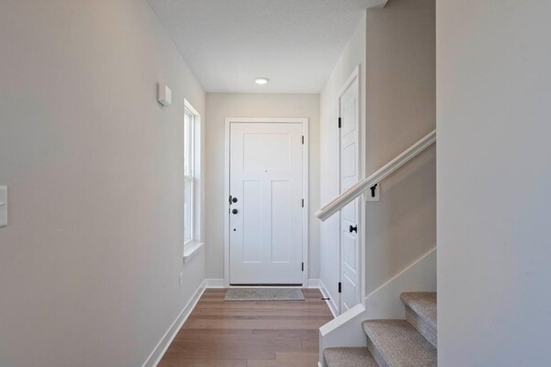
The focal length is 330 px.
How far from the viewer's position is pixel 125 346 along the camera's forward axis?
170cm

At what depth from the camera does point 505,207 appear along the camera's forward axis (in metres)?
0.84

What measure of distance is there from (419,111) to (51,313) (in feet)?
7.21

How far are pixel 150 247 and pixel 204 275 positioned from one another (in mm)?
1936

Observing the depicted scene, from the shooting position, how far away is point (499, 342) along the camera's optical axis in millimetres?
847

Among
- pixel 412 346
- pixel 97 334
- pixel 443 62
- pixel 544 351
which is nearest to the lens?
pixel 544 351

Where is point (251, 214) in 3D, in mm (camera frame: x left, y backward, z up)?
(293, -4017, -375)

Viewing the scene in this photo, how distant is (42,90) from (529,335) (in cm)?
151

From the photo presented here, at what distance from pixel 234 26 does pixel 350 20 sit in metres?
0.80

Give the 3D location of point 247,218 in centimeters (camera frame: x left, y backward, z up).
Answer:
(34, -402, -43)

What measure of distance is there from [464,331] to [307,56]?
2462 mm

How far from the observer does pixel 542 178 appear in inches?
28.0

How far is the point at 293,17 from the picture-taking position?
7.28ft

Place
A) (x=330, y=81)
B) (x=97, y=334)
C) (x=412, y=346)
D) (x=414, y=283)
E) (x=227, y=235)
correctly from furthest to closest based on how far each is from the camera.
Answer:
(x=227, y=235) > (x=330, y=81) > (x=414, y=283) > (x=412, y=346) > (x=97, y=334)

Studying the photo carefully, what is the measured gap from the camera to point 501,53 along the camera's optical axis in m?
0.85

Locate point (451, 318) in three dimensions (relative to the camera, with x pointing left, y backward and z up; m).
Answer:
(-0.59, -1.11, -0.45)

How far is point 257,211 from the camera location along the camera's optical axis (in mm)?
4026

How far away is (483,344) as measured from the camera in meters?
0.92

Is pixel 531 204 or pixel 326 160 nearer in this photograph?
pixel 531 204

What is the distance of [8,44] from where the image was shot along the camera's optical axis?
934 millimetres

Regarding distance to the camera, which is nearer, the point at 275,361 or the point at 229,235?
the point at 275,361

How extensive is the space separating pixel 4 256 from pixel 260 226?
3174 millimetres

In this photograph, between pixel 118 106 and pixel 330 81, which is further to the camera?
pixel 330 81
